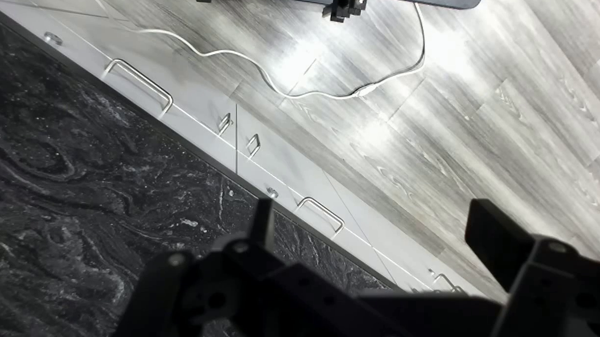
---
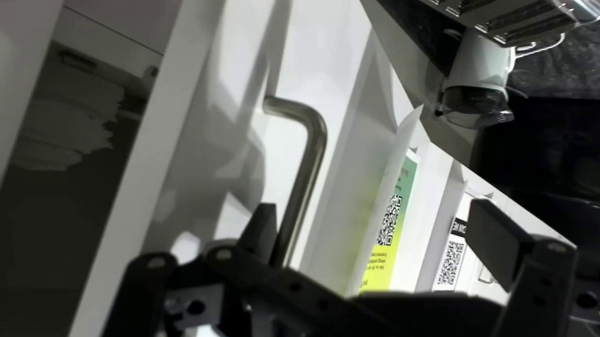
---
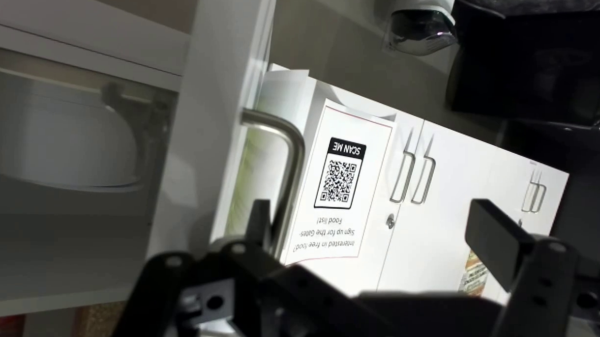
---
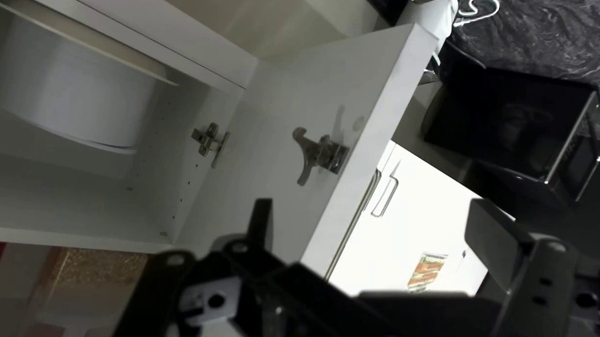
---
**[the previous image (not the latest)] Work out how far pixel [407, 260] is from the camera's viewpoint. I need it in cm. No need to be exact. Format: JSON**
{"value_cm": 81}

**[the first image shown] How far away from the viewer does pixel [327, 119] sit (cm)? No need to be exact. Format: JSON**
{"value_cm": 114}

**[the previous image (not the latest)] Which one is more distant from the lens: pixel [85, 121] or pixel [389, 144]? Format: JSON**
{"value": "pixel [389, 144]"}

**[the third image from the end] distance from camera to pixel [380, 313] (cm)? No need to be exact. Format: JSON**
{"value_cm": 9}

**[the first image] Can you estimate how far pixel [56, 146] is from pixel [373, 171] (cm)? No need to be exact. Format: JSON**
{"value_cm": 95}

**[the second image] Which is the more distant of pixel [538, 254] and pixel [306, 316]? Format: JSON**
{"value": "pixel [538, 254]"}

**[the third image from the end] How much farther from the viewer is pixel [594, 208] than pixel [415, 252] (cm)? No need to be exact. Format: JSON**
{"value_cm": 74}

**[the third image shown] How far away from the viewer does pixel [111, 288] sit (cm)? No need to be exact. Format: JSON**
{"value_cm": 40}

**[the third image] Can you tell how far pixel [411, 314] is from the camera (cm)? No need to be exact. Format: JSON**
{"value_cm": 9}

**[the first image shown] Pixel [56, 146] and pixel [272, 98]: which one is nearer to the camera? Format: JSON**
{"value": "pixel [56, 146]"}

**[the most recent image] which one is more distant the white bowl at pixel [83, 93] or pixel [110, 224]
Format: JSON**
{"value": "pixel [110, 224]"}

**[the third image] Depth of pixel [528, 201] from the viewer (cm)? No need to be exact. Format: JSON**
{"value_cm": 120}

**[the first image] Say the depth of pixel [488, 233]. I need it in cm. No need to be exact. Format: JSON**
{"value_cm": 14}

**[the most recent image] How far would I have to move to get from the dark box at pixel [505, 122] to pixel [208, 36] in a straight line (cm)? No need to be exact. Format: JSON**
{"value_cm": 121}

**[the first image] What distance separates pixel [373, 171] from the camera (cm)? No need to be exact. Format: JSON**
{"value_cm": 124}

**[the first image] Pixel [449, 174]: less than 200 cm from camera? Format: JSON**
{"value": true}

